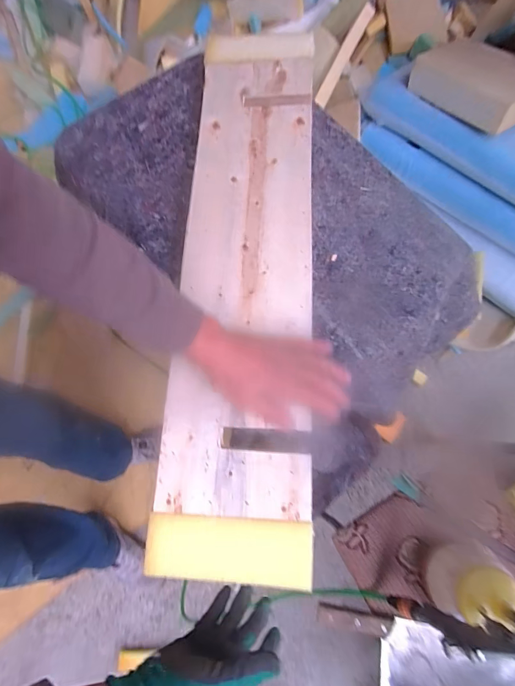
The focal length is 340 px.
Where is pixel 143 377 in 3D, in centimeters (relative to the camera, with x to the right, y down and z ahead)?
(-39.2, 11.8, 117.5)

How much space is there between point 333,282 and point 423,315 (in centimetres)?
14.3

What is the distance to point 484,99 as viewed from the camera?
89.0cm

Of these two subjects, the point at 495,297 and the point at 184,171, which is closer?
the point at 184,171

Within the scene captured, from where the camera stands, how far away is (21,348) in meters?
1.139

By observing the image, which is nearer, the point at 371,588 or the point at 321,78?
the point at 371,588

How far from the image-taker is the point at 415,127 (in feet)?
3.345

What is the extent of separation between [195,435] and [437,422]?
87.7 cm

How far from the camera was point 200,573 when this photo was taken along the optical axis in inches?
16.16

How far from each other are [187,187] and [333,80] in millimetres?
924

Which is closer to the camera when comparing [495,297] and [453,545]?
[453,545]

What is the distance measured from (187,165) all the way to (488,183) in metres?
0.850

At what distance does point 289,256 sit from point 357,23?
1190 millimetres

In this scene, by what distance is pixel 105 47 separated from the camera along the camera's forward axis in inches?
61.96

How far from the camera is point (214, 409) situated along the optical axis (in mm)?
465

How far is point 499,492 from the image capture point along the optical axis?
2.008ft

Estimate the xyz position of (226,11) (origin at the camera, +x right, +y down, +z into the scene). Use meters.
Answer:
(-0.131, -1.421, 1.466)

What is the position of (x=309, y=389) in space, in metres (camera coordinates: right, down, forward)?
(0.061, 0.055, 0.400)

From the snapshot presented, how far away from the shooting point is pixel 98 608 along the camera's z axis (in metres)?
0.971

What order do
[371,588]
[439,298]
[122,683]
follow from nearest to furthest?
1. [122,683]
2. [439,298]
3. [371,588]

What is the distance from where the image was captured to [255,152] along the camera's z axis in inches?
23.30

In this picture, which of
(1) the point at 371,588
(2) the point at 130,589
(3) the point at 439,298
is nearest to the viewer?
(3) the point at 439,298

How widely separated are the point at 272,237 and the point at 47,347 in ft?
3.208
